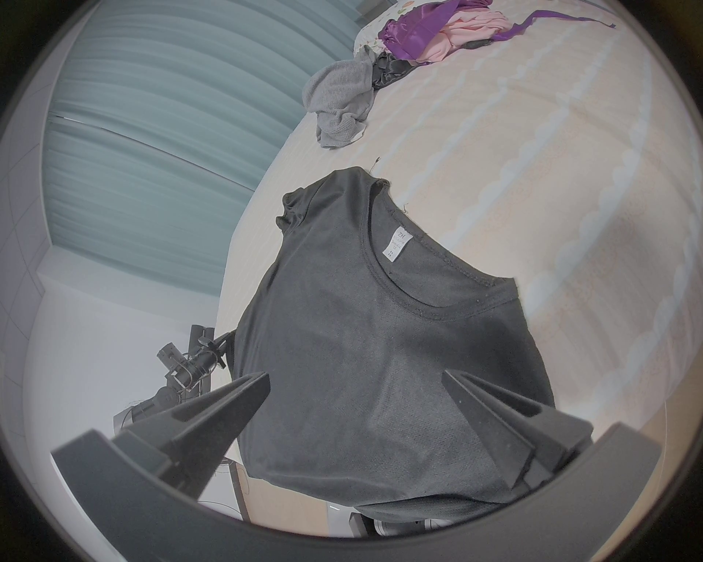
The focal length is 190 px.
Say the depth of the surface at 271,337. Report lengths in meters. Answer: Around 0.310 meters.
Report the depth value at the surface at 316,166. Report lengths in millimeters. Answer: 392 millimeters, roughly.
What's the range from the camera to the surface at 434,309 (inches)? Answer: It's roughly 5.3 inches from the lens.
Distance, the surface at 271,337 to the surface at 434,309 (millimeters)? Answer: It's about 277 millimeters.
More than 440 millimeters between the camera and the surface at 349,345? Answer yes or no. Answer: No.
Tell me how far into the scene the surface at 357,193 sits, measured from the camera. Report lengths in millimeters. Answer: That's 231 millimeters.
